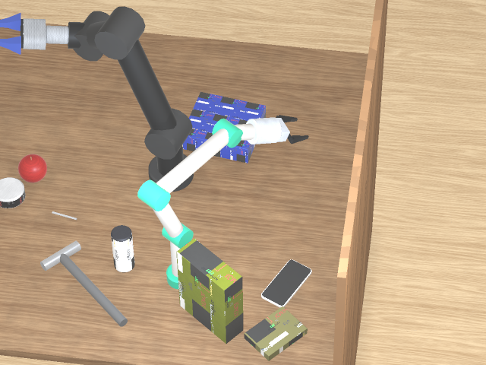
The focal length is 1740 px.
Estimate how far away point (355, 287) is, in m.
4.592
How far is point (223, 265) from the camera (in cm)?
420.3
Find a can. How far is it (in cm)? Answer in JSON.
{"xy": [122, 249], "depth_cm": 439.1}
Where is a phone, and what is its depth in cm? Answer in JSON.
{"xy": [286, 283], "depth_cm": 442.9}
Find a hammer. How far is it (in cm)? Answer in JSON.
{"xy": [83, 280], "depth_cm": 442.3}
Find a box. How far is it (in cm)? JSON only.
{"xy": [210, 290], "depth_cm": 421.1}
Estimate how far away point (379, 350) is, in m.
5.282
